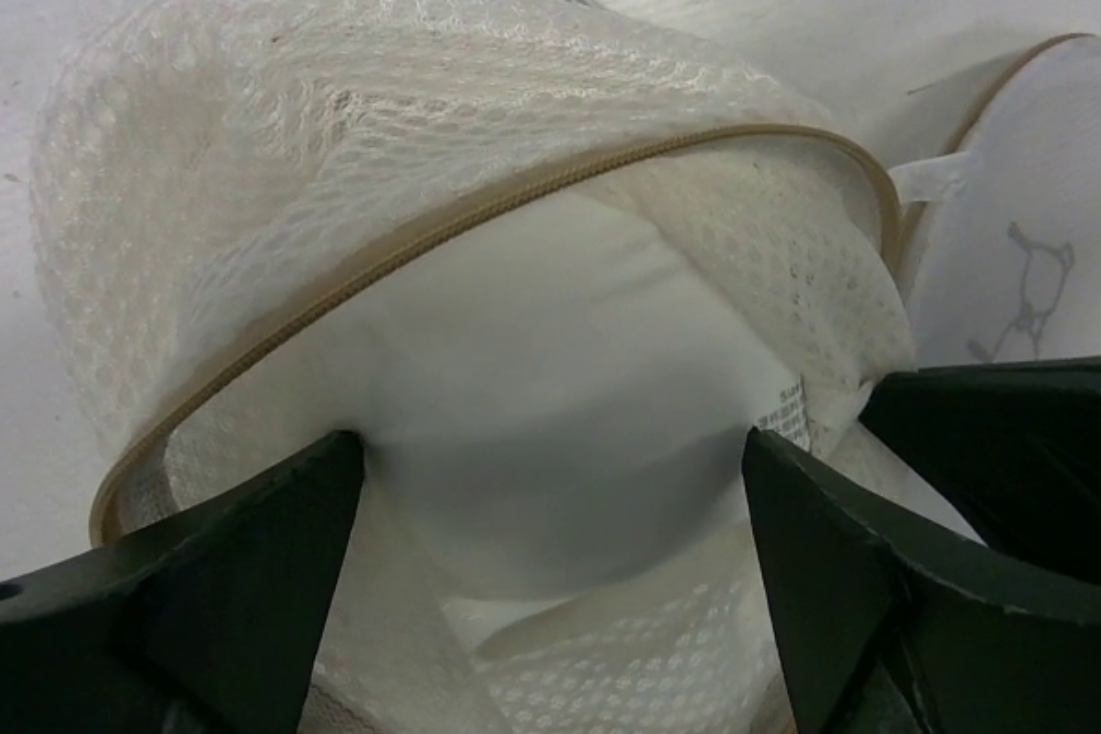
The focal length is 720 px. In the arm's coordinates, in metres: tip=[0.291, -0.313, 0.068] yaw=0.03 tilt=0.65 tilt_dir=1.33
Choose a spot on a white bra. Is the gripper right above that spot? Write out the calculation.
White bra: at (554, 356)
Spot straight below the gripper: (562, 443)
Gap right in the picture ≈ -0.002 m
Gap up in the picture ≈ 0.020 m
Picture right, in the arm's axes = (cos(yaw), sin(yaw)) = (cos(0.03), sin(0.03)) = (1.000, 0.030)
Picture up, in the arm's axes = (-sin(yaw), cos(yaw)) = (-0.030, 1.000)
Move = gap right × picture right + gap up × picture up = -0.002 × (1.000, 0.030) + 0.020 × (-0.030, 1.000) = (-0.003, 0.020) m
Target = tip + move = (0.291, -0.313) + (-0.003, 0.020) = (0.288, -0.293) m
Length of the move = √((-0.003)² + 0.020²) = 0.02022 m
Lined up (within 0.02 m)? 0.02022 ≥ 0.02, so no
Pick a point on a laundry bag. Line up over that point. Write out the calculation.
Laundry bag: at (277, 117)
Spot straight below the gripper: (562, 443)
Gap right in the picture ≈ -0.054 m
Gap up in the picture ≈ 0.065 m
Picture right, in the arm's axes = (cos(yaw), sin(yaw)) = (cos(0.03), sin(0.03)) = (1.000, 0.030)
Picture up, in the arm's axes = (-sin(yaw), cos(yaw)) = (-0.030, 1.000)
Move = gap right × picture right + gap up × picture up = -0.054 × (1.000, 0.030) + 0.065 × (-0.030, 1.000) = (-0.056, 0.063) m
Target = tip + move = (0.291, -0.313) + (-0.056, 0.063) = (0.235, -0.250) m
Length of the move = √((-0.056)² + 0.063²) = 0.084 m
Lined up before the move (within 0.02 m)? 0.084 ≥ 0.02, so no
